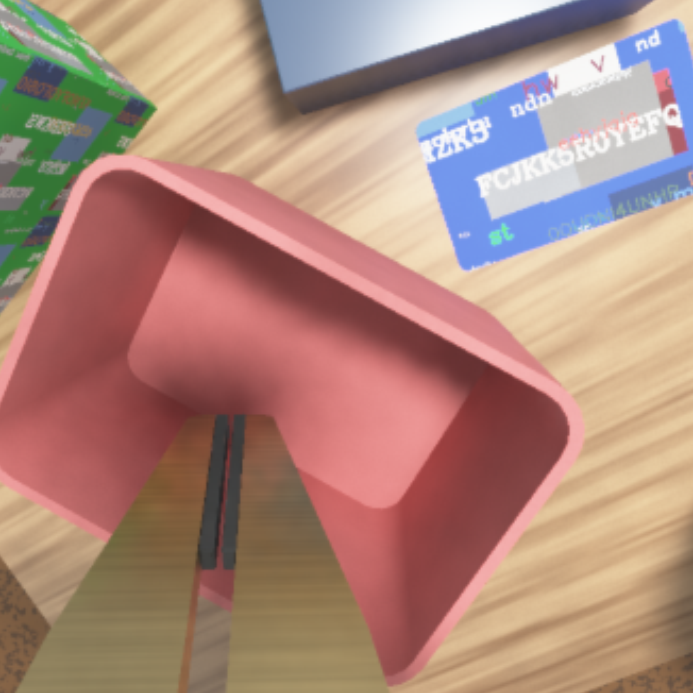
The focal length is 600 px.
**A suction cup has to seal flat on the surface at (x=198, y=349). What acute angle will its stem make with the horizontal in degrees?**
90°.

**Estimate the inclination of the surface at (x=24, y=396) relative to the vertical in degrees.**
0°.

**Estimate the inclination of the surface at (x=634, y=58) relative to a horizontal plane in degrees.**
0°.

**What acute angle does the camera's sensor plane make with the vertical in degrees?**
76°.

